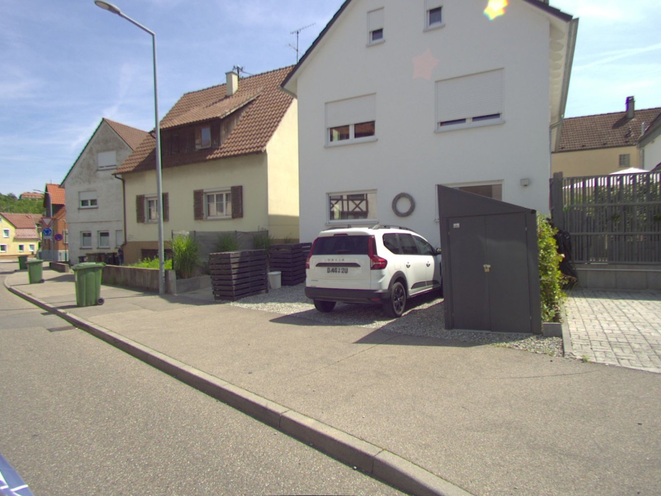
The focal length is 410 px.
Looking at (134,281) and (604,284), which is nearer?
(604,284)

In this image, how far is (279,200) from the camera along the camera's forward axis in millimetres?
17416

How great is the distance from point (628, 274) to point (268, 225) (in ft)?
39.2

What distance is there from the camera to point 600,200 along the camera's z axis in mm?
8768

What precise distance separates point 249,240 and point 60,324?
7.79 metres

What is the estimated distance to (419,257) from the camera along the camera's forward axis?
8.37m

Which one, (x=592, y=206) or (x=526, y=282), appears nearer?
(x=526, y=282)

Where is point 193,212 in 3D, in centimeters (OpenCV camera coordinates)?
(-628, -158, 1864)

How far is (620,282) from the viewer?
8.61m

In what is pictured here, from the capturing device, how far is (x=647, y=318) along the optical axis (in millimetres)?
5949

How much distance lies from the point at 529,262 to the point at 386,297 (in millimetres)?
2298

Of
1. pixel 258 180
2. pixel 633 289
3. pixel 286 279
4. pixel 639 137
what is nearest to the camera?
pixel 633 289

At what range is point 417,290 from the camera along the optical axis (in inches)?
323

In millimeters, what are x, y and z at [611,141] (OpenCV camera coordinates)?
(18480, -6796, 28051)

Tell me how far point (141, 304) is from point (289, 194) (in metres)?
9.17

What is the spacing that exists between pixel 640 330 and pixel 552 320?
967mm

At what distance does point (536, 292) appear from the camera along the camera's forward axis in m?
5.56

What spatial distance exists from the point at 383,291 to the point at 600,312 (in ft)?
10.8

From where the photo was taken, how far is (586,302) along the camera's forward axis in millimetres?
6897

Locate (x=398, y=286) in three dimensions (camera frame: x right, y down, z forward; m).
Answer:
(1.19, 0.67, 7.37)

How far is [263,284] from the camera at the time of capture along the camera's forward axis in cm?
1093

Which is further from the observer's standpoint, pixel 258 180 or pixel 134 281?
pixel 258 180

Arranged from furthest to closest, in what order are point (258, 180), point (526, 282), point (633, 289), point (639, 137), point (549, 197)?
point (639, 137) → point (258, 180) → point (549, 197) → point (633, 289) → point (526, 282)
